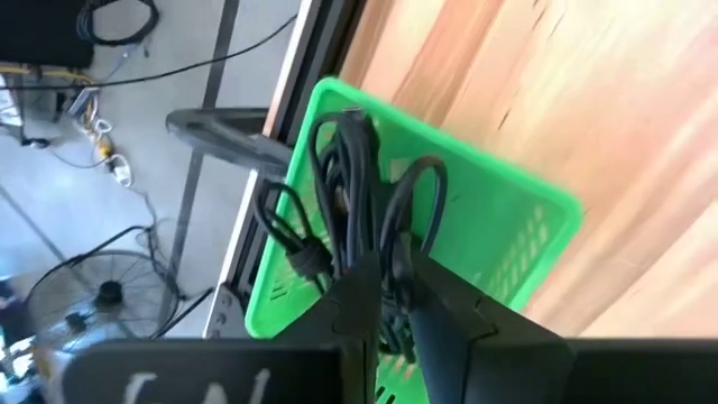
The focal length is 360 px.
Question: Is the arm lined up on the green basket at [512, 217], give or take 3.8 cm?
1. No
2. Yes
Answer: 1.

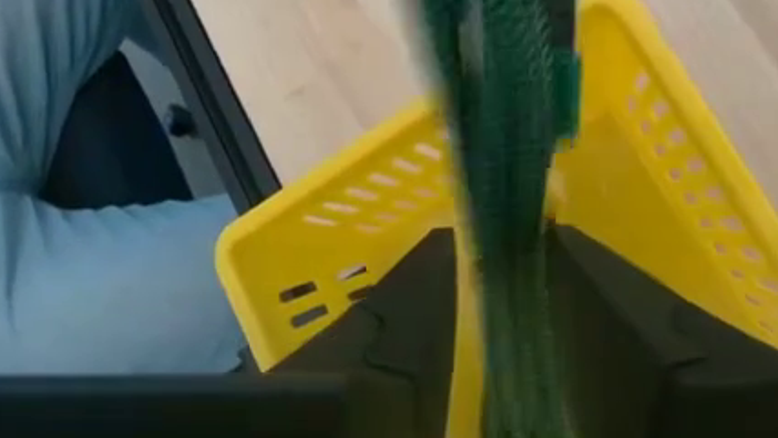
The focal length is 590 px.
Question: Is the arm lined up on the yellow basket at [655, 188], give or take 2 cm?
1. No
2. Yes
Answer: 1.

